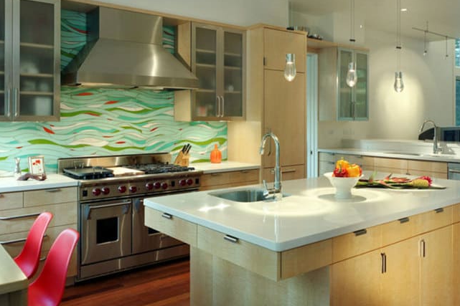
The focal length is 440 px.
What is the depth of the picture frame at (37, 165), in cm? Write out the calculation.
Edge pixels: (37, 155), (37, 175)
Real span ≈ 17.3 cm
Span in pixels = 175 − 155 = 20 px
Depth = focal length × real span ÷ span in pixels = 440 × 17.3 ÷ 20 = 380.6 cm
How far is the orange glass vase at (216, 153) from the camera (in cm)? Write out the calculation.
Edge pixels: (216, 143), (215, 163)
Real span ≈ 23.5 cm
Span in pixels = √((216 − 215)² + (163 − 143)²) = 20 px
Depth = focal length × real span ÷ span in pixels = 440 × 23.5 ÷ 20 = 517.0 cm
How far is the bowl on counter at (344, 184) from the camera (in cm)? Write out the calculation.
Edge pixels: (325, 177), (359, 177)
Real span ≈ 21.7 cm
Span in pixels = 359 − 325 = 34 px
Depth = focal length × real span ÷ span in pixels = 440 × 21.7 ÷ 34 = 280.8 cm
